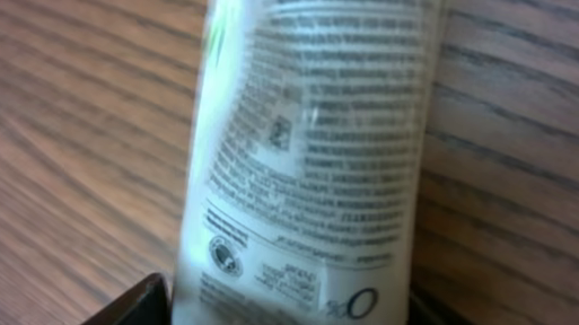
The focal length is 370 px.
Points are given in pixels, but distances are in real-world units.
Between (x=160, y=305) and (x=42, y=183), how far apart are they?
6.7 centimetres

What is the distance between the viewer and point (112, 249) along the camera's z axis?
0.387 ft

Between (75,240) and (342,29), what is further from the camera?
(75,240)

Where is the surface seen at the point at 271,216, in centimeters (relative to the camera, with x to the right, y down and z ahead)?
(-0.4, 1.0, 7.1)

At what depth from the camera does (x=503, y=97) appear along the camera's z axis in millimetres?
85

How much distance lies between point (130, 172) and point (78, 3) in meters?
0.052

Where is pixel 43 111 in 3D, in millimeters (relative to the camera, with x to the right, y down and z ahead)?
(-79, -17, 115)

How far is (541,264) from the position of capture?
89 mm

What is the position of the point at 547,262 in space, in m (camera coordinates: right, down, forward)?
(0.062, 0.024, 0.088)

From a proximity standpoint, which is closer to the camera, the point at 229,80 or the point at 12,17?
the point at 229,80

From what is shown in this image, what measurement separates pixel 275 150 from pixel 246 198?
0.011 metres

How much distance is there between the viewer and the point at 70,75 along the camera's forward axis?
0.361 ft

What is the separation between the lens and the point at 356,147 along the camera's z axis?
0.072m

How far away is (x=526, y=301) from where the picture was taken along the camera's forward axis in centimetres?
9.1

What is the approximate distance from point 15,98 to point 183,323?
9.5 cm

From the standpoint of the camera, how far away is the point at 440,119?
8.8 centimetres

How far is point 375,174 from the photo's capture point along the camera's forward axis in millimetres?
74

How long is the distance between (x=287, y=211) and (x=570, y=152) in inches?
2.59

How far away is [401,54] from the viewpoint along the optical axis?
7.8cm

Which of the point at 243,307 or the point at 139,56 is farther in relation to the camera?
the point at 139,56
